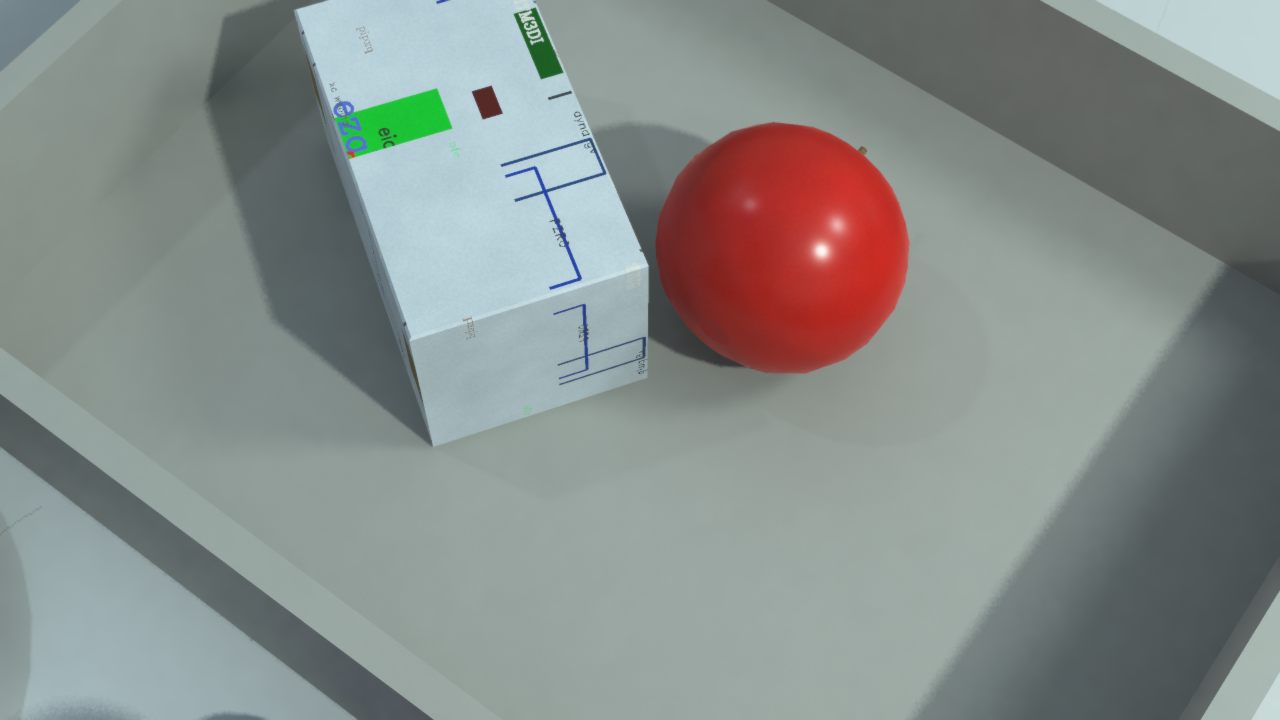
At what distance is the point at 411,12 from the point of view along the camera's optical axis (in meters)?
0.570

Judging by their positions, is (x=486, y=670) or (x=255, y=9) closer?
(x=486, y=670)

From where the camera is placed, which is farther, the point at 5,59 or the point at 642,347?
the point at 5,59

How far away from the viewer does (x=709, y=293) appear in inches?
21.33

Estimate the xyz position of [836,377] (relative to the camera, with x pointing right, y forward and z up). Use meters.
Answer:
(0.063, 0.590, -0.006)

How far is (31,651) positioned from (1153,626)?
0.336 m

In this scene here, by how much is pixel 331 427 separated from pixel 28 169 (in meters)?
0.125

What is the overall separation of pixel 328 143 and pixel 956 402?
0.756 ft

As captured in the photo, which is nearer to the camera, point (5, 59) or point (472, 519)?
point (472, 519)

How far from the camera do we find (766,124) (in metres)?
0.557

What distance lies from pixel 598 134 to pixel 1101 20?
0.567 feet

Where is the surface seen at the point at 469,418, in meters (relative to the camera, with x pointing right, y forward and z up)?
(-0.053, 0.569, -0.018)

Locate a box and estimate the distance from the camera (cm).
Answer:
[479, 206], 53.6 cm

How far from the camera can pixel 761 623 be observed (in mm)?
551

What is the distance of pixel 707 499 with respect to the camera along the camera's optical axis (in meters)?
0.570

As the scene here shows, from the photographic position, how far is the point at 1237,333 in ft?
1.962

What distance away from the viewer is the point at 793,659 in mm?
546

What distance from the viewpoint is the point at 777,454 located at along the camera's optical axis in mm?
577
